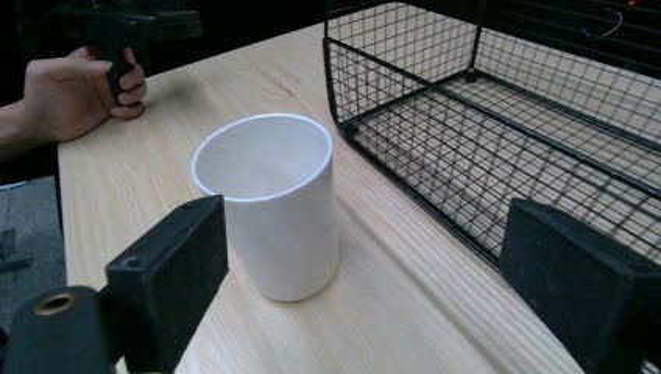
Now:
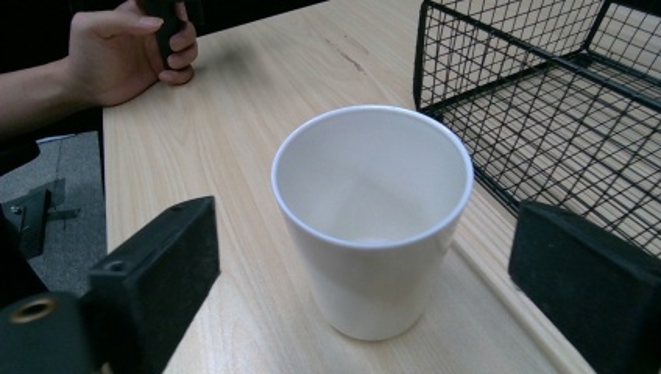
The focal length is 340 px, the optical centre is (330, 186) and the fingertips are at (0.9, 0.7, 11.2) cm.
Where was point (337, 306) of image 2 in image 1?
[267, 277]
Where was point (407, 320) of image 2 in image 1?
[322, 281]
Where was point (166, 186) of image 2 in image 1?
[120, 204]
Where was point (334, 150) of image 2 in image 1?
[248, 150]
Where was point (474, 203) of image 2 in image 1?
[380, 191]
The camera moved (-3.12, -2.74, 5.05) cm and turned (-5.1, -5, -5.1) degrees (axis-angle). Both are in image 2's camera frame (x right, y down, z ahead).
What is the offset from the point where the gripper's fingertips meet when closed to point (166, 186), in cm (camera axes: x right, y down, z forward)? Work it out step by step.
Match in image 1: (120, 204)
Lens distortion: small
Without the rotation = (120, 204) rotated by (5.1, 5, 5.1) degrees = (159, 157)
Disparity in y = 157 - 186 = -29 px
Pixels from centre = 157 - 186 = -29 px
Depth = (focal length × move down - pixels from centre × move ahead) / disparity = (340 × (-2.74) - (-29) × 5.05) / (-29) = (-931.6 - (-146.45)) / (-29) = -785.15 / (-29) = 27.1 cm
Right of the camera = (x - centre x) × depth / focal length = (166 - 330) × 27.1 / 340 = -13.1 cm
Down from the camera = (y - centre y) × depth / focal length = (186 - 186) × 27.1 / 340 = 0.0 cm
From the fingertips = (right, down, depth) - fingertips = (-13.1, 0.0, 27.1) - (0.9, 0.7, 11.2) = (-14.0, -0.7, 15.9) cm
Would the fingertips close on that exact spot? no
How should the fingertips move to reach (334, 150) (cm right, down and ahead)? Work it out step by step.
Match in image 1: (248, 150)
Lens distortion: small
Without the rotation = (248, 150) rotated by (5.1, 5, 5.1) degrees = (283, 114)
Disparity in x = 283 - 334 = -51 px
Pixels from centre = 283 - 330 = -47 px
Depth = (focal length × move right - pixels from centre × move ahead) / disparity = (340 × (-3.12) - (-47) × 5.05) / (-51) = (-1060.8 - (-237.35)) / (-51) = -823.45 / (-51) = 16.1 cm
Right of the camera = (x - centre x) × depth / focal length = (334 - 330) × 16.1 / 340 = 0.2 cm
Down from the camera = (y - centre y) × depth / focal length = (150 - 186) × 16.1 / 340 = -1.7 cm
From the fingertips = (right, down, depth) - fingertips = (0.2, -1.7, 16.1) - (0.9, 0.7, 11.2) = (-0.7, -2.4, 4.9) cm
Would the fingertips close on that exact spot? no
